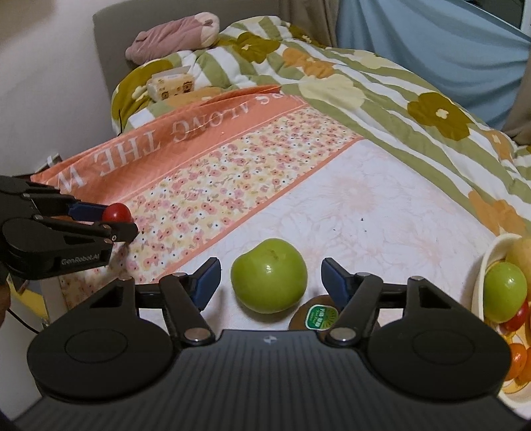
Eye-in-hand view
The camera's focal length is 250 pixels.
How distant is the green apple near (269, 279) from the brown kiwi near (317, 317), in centimetres?
It comes to 3.9 cm.
To pick up the green apple, how wide is it across, in centimetres?
Roughly 5.4 cm.
Camera-to-brown kiwi range, in centimetres?
14.0 cm.
